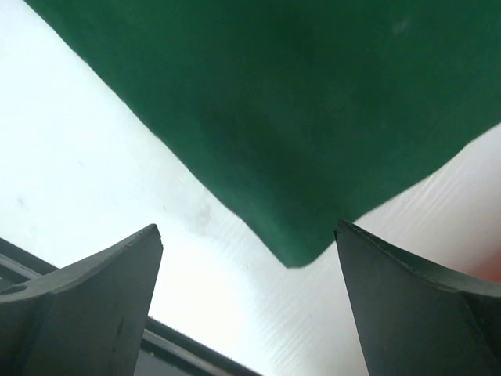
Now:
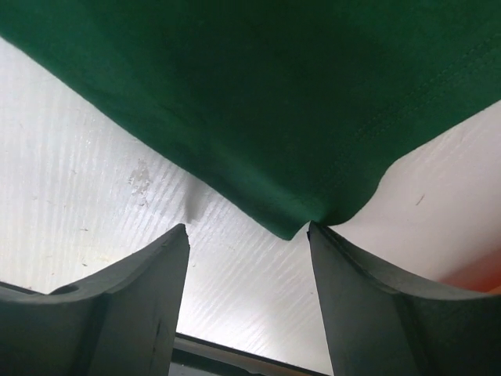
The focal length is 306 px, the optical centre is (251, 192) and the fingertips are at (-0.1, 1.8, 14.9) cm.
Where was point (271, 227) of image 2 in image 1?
[282, 256]
